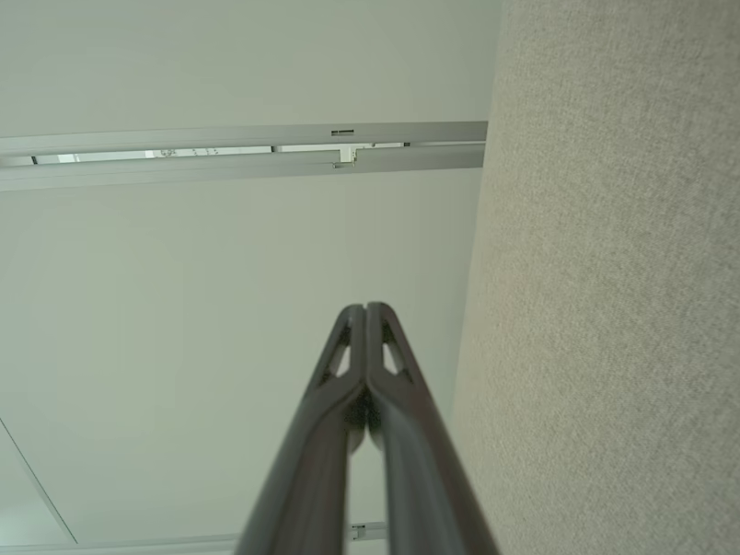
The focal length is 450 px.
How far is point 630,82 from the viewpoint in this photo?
0.644 ft

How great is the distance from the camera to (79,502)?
3.236ft

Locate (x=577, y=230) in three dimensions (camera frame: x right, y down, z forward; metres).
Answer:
(0.109, -0.025, 0.243)

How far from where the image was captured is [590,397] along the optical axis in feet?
0.768

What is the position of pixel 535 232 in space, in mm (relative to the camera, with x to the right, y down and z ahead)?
(105, -29, 294)

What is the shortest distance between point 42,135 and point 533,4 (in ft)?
2.197

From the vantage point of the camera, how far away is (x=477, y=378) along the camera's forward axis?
0.431m

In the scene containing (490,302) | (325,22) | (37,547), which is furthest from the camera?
(37,547)

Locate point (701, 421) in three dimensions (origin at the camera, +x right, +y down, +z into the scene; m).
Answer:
(0.119, 0.052, 0.165)

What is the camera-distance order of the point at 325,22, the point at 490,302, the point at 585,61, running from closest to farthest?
the point at 585,61 → the point at 490,302 → the point at 325,22

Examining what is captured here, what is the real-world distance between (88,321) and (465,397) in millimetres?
660

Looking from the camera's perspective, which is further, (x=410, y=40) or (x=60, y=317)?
(x=60, y=317)

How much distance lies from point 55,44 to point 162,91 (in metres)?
0.144

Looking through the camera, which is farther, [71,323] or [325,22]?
[71,323]

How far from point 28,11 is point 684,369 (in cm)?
77.9

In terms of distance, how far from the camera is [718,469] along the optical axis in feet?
0.522

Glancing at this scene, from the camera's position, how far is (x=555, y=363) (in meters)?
0.268

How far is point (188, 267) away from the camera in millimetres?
747

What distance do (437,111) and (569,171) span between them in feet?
1.599

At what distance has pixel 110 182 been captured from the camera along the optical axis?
65.8cm

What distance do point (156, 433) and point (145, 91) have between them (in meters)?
0.663

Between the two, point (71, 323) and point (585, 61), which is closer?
point (585, 61)

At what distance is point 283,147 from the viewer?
0.689m
